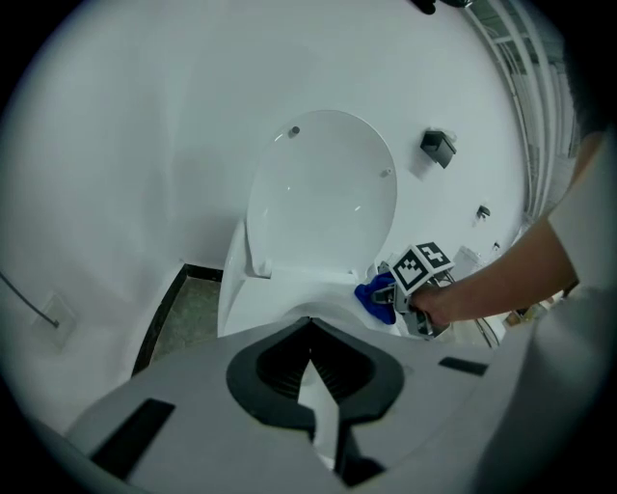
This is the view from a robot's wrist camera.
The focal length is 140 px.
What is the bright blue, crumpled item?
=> A blue cloth
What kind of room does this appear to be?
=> A bathroom
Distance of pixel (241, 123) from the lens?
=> 15.8 inches
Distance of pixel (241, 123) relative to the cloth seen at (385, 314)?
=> 29.1 inches
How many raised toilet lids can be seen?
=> There is one raised toilet lid.
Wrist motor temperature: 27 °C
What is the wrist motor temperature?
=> 27 °C
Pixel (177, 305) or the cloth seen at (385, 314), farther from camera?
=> Pixel (177, 305)
